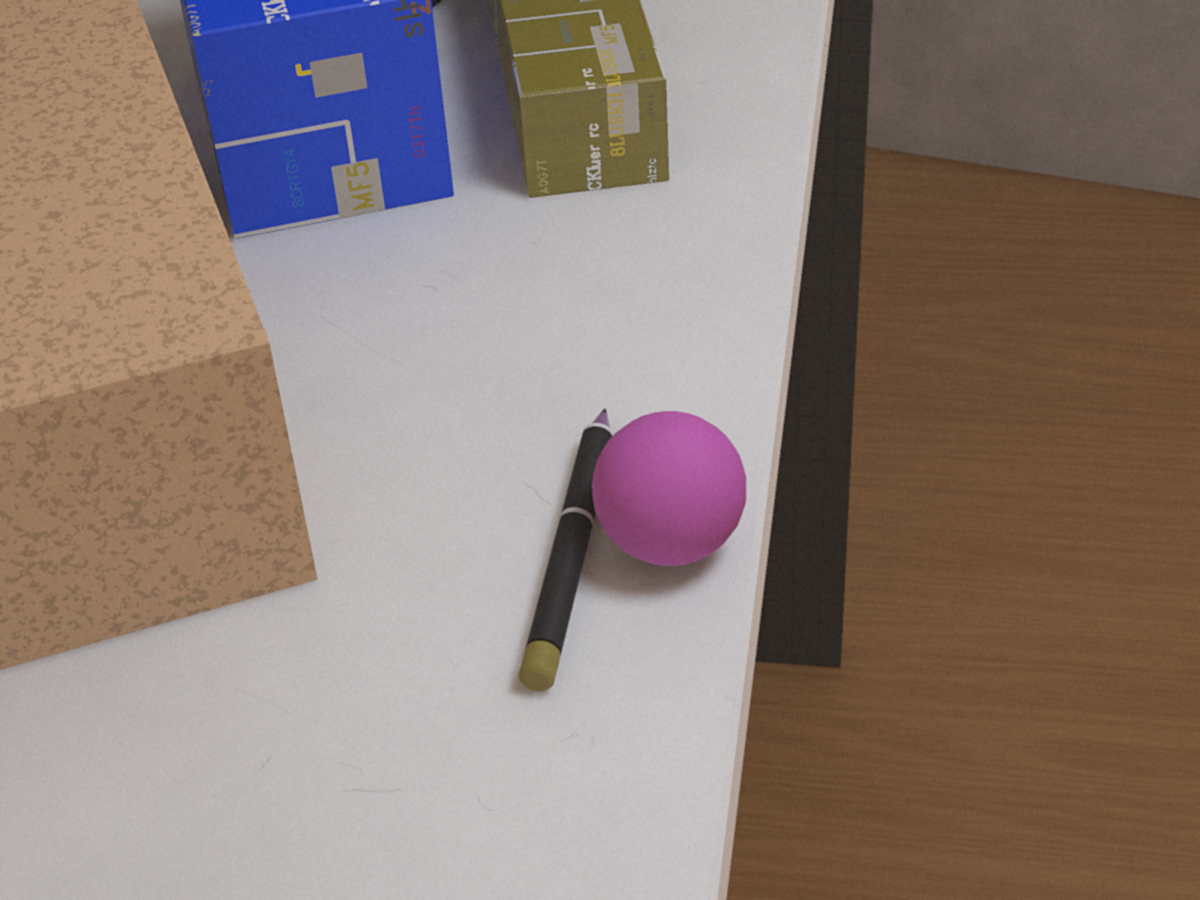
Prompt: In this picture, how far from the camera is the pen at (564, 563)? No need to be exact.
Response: 0.50 m

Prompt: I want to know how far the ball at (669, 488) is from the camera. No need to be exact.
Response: 0.49 m

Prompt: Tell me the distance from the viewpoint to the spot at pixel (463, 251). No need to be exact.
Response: 0.62 m

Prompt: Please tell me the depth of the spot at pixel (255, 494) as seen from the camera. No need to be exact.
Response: 0.49 m

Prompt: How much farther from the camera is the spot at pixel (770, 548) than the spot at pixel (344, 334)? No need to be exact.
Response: 0.74 m

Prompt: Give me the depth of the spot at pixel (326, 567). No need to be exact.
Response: 0.52 m

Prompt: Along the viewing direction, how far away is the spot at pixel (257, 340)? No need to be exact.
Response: 0.46 m

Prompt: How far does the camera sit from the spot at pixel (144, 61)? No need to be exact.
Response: 0.56 m

